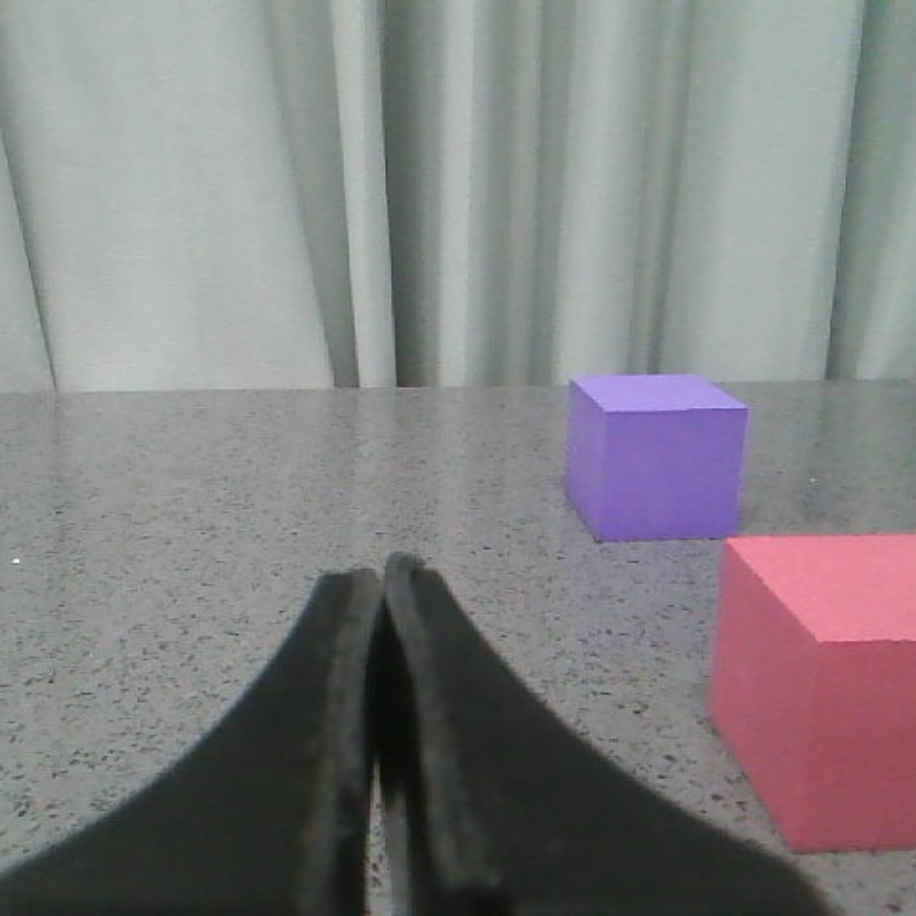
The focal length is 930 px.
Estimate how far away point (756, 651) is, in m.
0.253
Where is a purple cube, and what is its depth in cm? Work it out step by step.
Location: (653, 439)
Edges: (567, 457), (741, 457)
Apparent span = 741 - 567 = 174 px
Actual span ≈ 8.0 cm
Distance from the camera = focal length · actual span / apparent span = 930 · 8.0 / 174 = 42.8 cm
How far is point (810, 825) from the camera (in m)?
0.232
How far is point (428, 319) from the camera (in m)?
0.679
